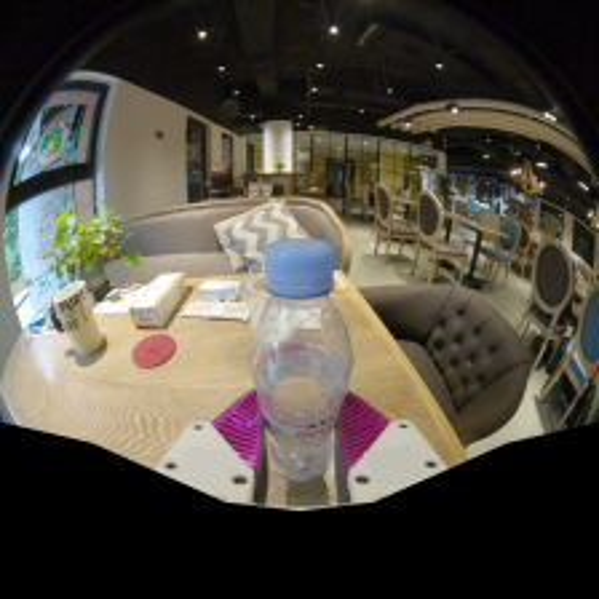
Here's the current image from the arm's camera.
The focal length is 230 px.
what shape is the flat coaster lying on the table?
round

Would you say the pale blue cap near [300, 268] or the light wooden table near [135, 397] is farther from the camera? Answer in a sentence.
The light wooden table is the more distant one.

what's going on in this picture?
a gripper is at a clear plastic bottle on a wooden table in a cafe-like room with sofas and chairs.

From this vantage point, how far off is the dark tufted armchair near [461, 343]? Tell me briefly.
Estimated at 59.6 cm.

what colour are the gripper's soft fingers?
purple

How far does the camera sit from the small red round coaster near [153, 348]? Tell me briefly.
34.6 cm, roughly.

